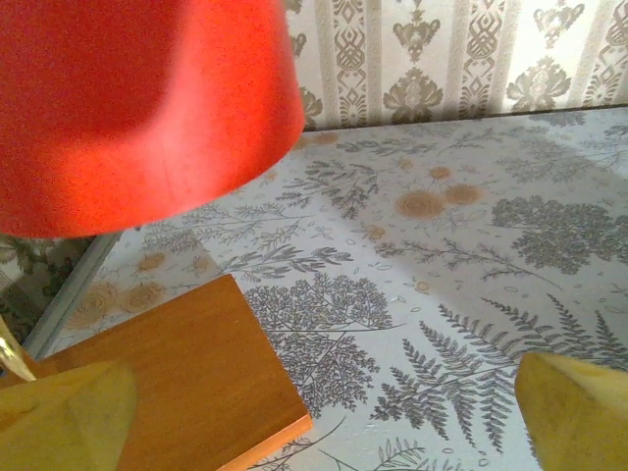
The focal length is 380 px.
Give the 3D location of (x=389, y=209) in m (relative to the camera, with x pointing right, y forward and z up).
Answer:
(0.064, 0.341, 0.024)

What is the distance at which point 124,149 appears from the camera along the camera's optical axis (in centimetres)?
6.4

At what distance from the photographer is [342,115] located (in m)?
0.469

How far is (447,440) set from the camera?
0.197 m

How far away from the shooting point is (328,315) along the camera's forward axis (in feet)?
0.862

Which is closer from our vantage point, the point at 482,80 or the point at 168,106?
the point at 168,106

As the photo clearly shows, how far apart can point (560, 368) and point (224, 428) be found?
0.170 m

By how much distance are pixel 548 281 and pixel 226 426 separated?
0.750 ft

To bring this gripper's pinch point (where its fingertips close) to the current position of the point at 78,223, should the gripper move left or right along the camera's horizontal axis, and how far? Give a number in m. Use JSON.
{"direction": "left", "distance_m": 0.046}

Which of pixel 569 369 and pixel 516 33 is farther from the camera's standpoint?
pixel 516 33

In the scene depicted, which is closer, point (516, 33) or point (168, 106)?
point (168, 106)

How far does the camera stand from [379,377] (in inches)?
8.90

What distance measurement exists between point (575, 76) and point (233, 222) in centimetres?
41.0

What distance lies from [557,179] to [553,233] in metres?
0.078

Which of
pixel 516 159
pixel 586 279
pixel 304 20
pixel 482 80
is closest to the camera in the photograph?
pixel 586 279

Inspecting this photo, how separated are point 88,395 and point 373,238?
257mm

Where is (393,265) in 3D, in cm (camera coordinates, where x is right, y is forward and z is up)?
(5.8, 29.1, -2.2)

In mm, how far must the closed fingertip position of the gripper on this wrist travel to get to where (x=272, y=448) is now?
132

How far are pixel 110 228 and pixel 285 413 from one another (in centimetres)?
16.1

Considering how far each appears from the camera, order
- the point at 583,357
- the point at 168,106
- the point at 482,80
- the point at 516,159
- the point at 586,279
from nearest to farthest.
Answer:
the point at 168,106
the point at 583,357
the point at 586,279
the point at 516,159
the point at 482,80

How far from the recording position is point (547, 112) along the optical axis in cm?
45.3

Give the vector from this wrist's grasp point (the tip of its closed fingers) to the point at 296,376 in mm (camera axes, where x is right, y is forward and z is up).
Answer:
(-14, 139, -51)

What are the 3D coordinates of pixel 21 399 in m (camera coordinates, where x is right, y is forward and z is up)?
(-0.057, 0.072, -0.031)

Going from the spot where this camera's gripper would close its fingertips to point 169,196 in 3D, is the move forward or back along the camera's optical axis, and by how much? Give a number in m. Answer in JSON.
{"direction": "back", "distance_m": 0.023}

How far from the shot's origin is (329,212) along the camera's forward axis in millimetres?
347

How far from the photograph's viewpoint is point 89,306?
29.3 centimetres

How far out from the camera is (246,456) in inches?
7.46
